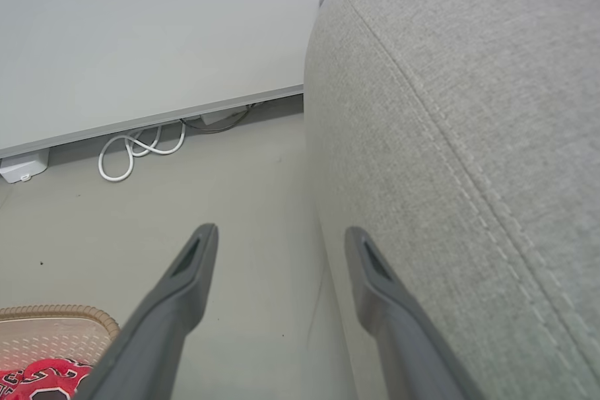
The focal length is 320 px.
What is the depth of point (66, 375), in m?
0.344
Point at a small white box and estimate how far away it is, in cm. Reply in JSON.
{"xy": [24, 166], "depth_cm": 69.7}
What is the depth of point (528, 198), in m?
0.103
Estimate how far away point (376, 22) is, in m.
0.210
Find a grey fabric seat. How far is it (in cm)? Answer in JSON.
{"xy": [507, 96], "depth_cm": 12.5}
